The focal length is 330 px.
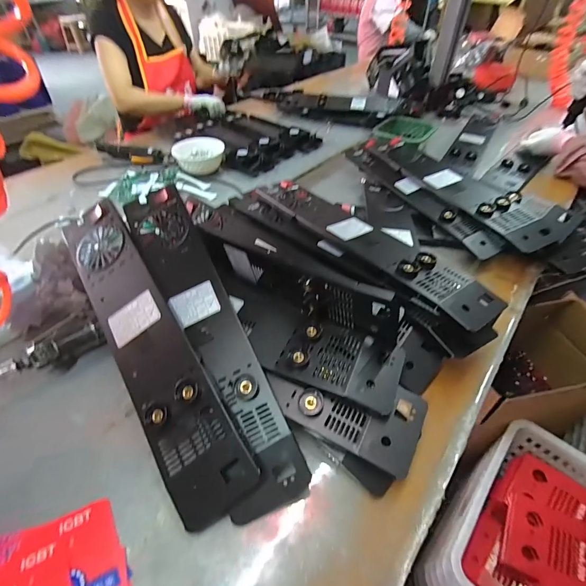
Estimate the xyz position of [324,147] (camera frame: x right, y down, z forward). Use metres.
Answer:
(0.107, -0.496, 1.117)

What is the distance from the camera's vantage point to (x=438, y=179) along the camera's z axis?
0.76 meters

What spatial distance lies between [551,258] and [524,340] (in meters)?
0.68

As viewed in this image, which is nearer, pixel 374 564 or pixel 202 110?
pixel 374 564

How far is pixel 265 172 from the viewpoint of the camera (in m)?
0.97

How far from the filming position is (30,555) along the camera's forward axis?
32.8cm

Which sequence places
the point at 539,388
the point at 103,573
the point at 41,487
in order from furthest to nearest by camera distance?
the point at 539,388, the point at 41,487, the point at 103,573

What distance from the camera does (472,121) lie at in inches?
46.31

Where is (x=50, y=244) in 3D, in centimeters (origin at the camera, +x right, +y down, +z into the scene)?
(-40.2, -8.1, 54.4)

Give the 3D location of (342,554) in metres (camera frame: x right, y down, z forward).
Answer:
(0.051, 0.266, 0.334)

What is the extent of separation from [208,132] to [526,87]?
1.42 metres

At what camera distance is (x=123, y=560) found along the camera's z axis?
32.9cm

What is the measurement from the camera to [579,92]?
0.94m

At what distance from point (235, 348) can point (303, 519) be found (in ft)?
0.67

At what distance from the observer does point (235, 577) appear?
323 millimetres

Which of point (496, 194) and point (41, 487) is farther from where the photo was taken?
point (496, 194)

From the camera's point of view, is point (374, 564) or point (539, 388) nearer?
point (374, 564)

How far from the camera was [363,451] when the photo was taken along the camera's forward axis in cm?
36.4

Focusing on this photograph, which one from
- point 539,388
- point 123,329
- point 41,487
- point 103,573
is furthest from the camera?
point 539,388

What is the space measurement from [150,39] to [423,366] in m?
1.49

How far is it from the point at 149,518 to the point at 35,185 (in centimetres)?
89.6

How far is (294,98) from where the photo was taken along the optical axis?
1.36m

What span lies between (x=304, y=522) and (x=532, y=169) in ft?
3.42
